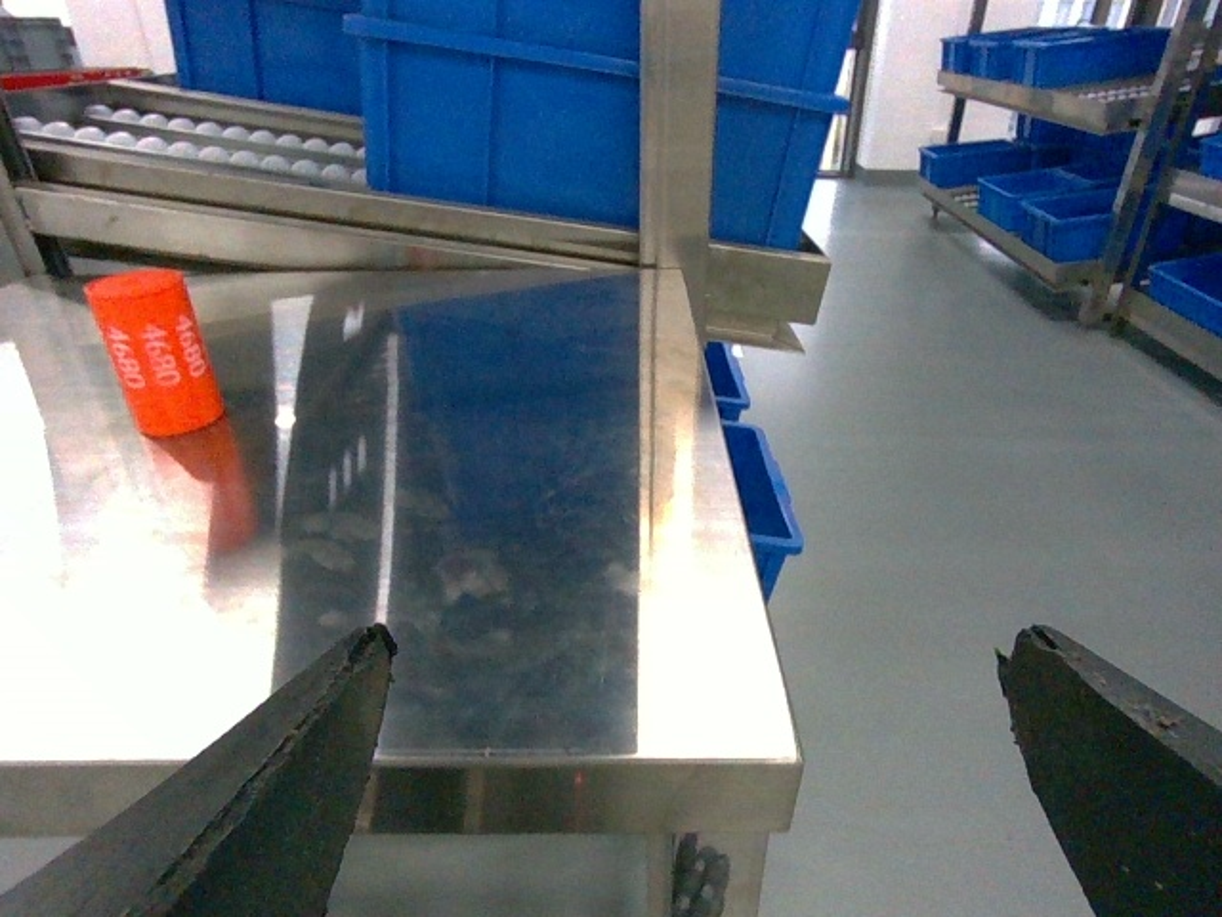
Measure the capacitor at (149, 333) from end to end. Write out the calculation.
Physical span ≈ 9.1 cm
Endpoints: (130, 272), (181, 434)
Apparent span = √((181 − 130)² + (434 − 272)²) = 170 px
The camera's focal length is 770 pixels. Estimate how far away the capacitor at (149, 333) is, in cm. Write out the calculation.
Distance from the camera = focal length × physical span / apparent span = 770 × 9.1 / 170 = 41.2 cm
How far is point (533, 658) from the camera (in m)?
0.280
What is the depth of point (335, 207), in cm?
73.8
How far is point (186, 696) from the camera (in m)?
0.264
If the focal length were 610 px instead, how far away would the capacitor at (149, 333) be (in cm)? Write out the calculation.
Distance from the camera = focal length × physical span / apparent span = 610 × 9.1 / 170 = 32.7 cm
